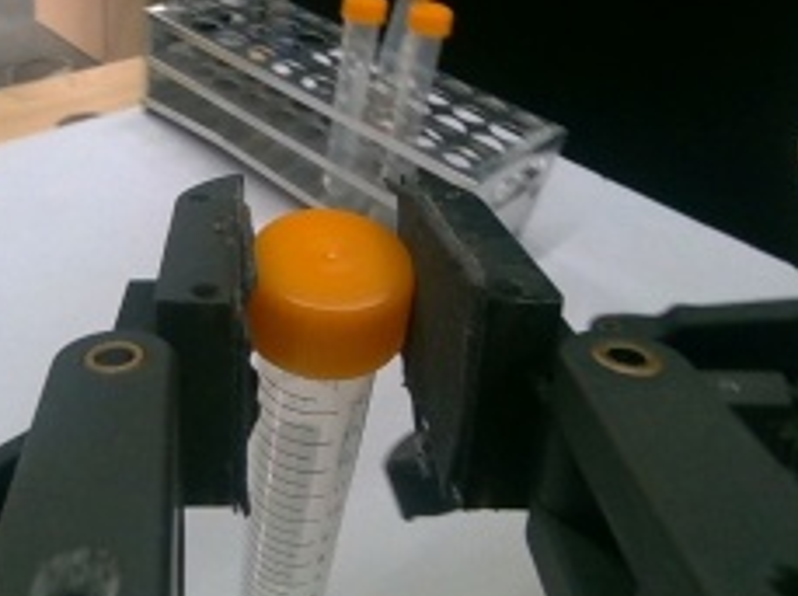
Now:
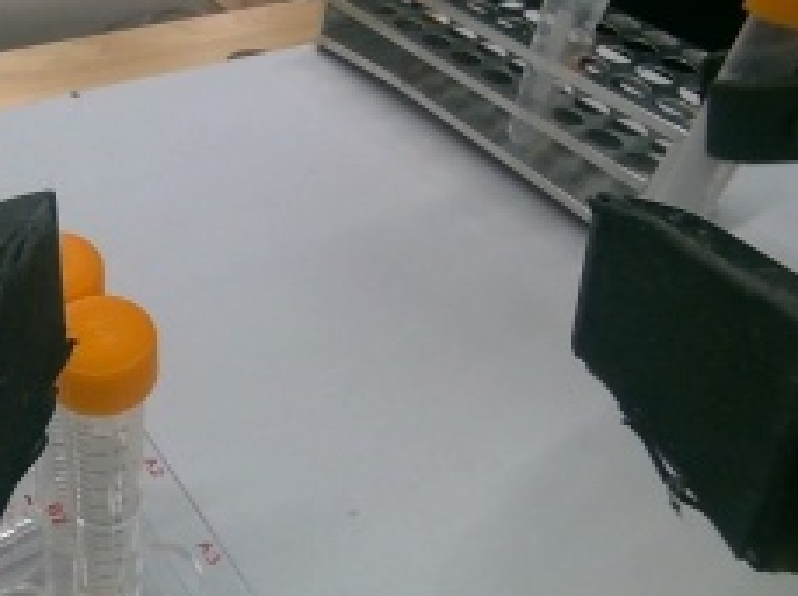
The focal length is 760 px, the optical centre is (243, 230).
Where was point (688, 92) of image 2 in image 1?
[486, 138]
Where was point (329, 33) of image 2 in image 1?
[154, 95]
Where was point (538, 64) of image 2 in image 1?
[342, 121]
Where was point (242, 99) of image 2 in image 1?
[66, 168]
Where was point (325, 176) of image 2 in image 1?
[148, 242]
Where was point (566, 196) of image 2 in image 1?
hidden
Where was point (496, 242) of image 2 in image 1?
hidden
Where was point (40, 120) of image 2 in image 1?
out of view
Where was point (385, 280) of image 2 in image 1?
hidden
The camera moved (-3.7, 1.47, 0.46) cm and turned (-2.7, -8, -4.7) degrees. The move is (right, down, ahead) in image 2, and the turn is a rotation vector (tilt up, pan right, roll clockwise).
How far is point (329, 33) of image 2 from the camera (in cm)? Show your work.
Match in image 1: (154, 95)
Lens distortion: small
Corrected for the turn = (154, 95) rotated by (2.7, 8, 4.7) degrees = (273, 56)
Disparity in x = 273 - 329 = -56 px
Pixels from centre = 273 - 243 = 30 px
Depth = (focal length * move right - pixels from centre * move ahead) / disparity = (760 * (-3.7) - 30 * 0.46) / (-56) = (-2812 - 13.8) / (-56) = -2825.8 / (-56) = 50.5 cm
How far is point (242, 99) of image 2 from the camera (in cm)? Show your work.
Match in image 1: (66, 168)
Lens distortion: small
Corrected for the turn = (66, 168) rotated by (2.7, 8, 4.7) degrees = (181, 124)
Disparity in x = 181 - 242 = -61 px
Pixels from centre = 181 - 243 = -62 px
Depth = (focal length * move right - pixels from centre * move ahead) / disparity = (760 * (-3.7) - (-62) * 0.46) / (-61) = (-2812 - (-28.52)) / (-61) = -2783.48 / (-61) = 45.6 cm
